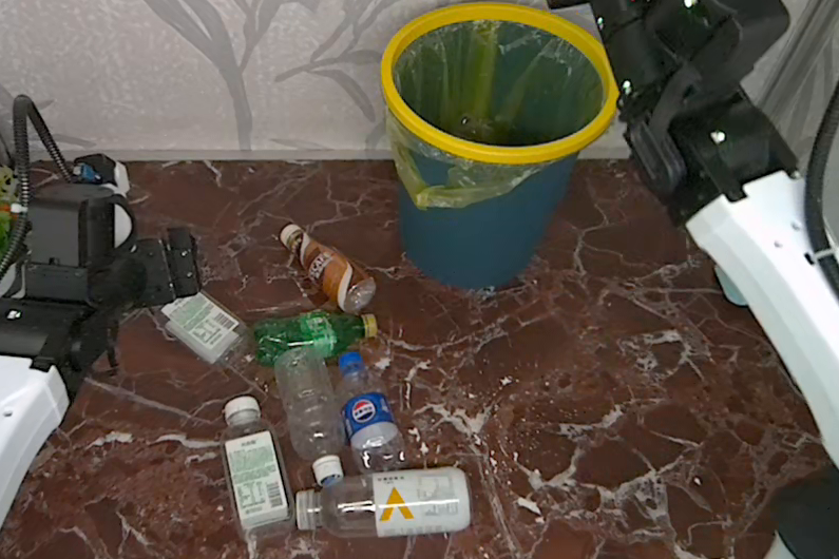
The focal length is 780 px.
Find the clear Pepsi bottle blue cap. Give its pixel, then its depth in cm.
(376, 440), 87.2 cm
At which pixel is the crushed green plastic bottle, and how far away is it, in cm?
(308, 331), 99.4 cm
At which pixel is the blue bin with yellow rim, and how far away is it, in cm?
(481, 211), 89.2 cm
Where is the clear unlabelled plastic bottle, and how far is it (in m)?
(308, 382), 0.928 m
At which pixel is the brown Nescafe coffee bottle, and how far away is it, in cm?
(330, 282), 102.5 cm
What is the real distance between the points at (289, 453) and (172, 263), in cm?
29.6
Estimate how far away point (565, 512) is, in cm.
88.3
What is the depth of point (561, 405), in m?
0.963
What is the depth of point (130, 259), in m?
0.712
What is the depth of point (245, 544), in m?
0.856
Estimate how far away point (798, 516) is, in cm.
49.9
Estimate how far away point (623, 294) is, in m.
1.080
